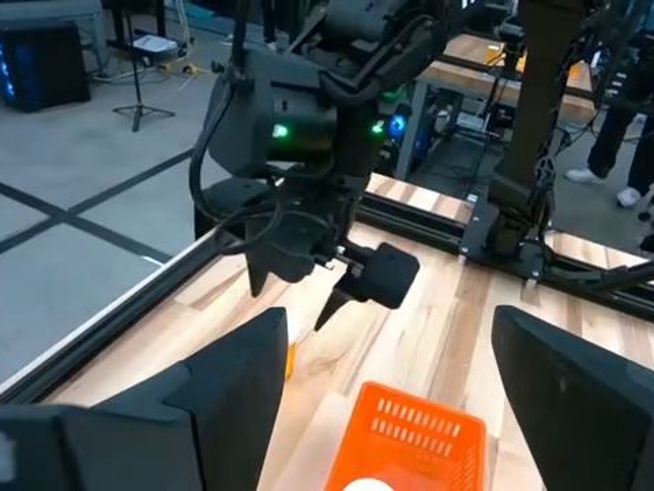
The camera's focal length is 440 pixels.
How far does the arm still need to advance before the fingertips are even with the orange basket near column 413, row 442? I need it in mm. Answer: Something like 228 millimeters.
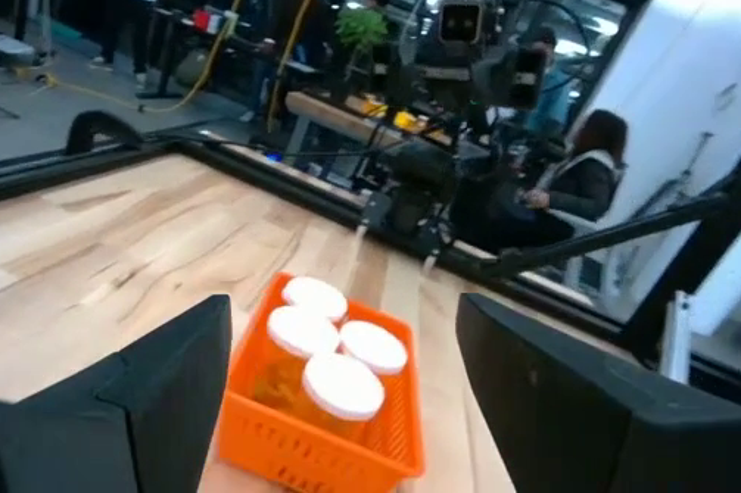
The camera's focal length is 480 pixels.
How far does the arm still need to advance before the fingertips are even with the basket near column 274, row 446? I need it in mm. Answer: Something like 96 millimeters.
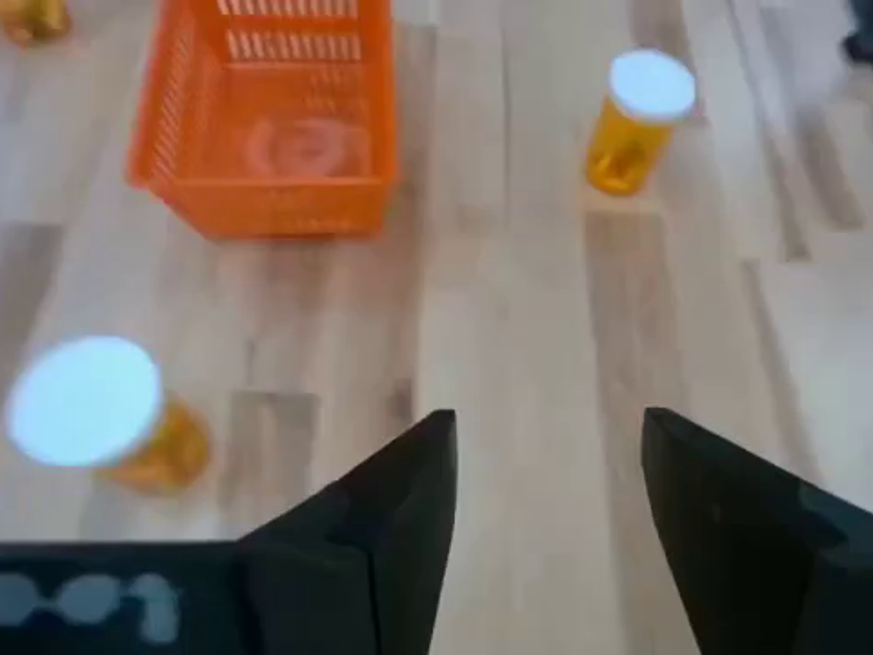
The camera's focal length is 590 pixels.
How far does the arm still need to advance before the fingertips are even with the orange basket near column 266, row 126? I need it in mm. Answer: Something like 255 millimeters.
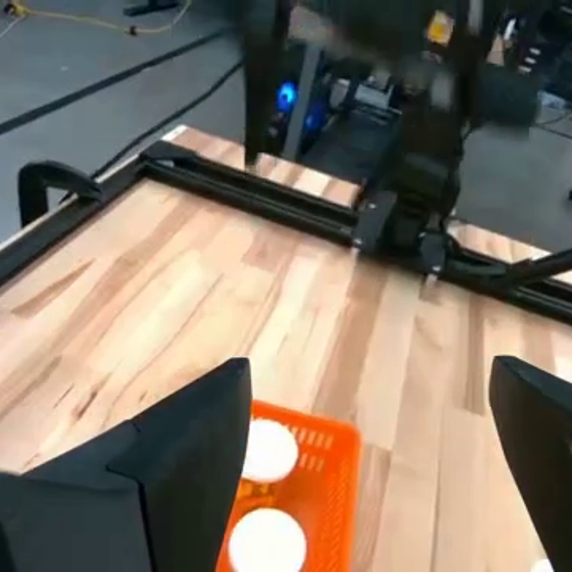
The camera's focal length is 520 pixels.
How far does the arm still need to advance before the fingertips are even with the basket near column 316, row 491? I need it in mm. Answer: Something like 232 millimeters.
